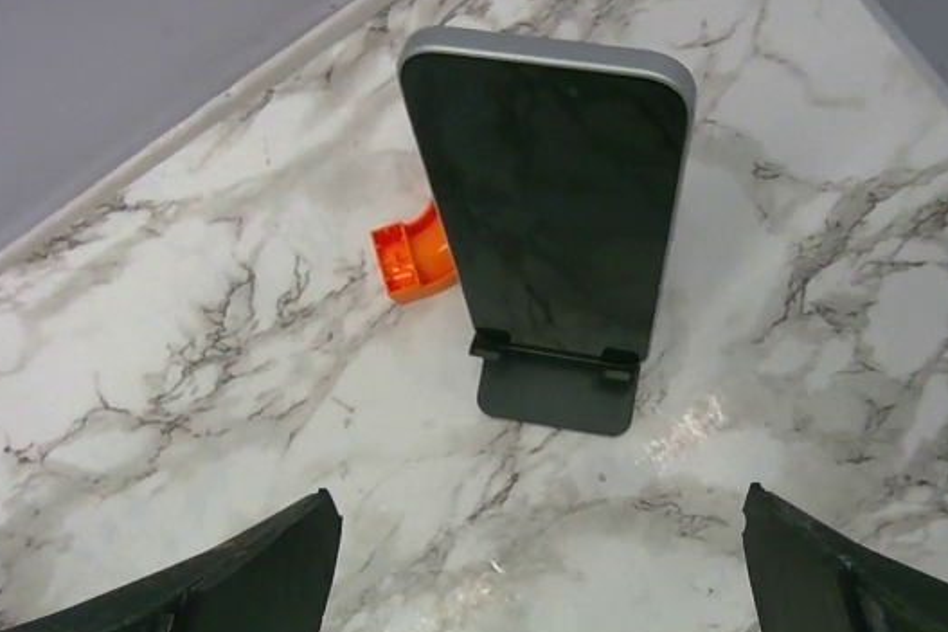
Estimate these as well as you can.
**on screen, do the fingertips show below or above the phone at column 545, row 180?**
below

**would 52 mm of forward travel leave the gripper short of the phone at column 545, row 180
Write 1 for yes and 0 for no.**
1

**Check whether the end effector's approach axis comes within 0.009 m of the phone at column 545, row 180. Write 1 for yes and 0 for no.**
0

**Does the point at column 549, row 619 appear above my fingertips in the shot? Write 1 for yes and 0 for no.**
0

